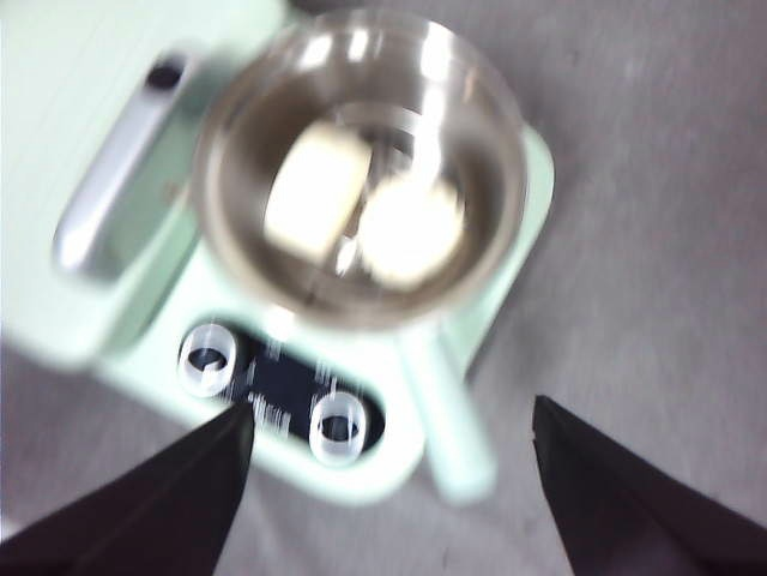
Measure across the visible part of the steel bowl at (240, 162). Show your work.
Real size ≈ 14.7 cm
Opposite edges: (194, 168), (524, 168)
Size in pixels = 524 − 194 = 330 px
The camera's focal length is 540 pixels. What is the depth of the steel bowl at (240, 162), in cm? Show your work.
Depth = focal length × real size ÷ size in pixels = 540 × 14.7 ÷ 330 = 24.1 cm
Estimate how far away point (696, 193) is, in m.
0.378
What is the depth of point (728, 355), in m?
0.370
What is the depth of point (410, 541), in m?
0.370
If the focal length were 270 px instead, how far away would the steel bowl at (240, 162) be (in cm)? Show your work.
Depth = focal length × real size ÷ size in pixels = 270 × 14.7 ÷ 330 = 12.0 cm
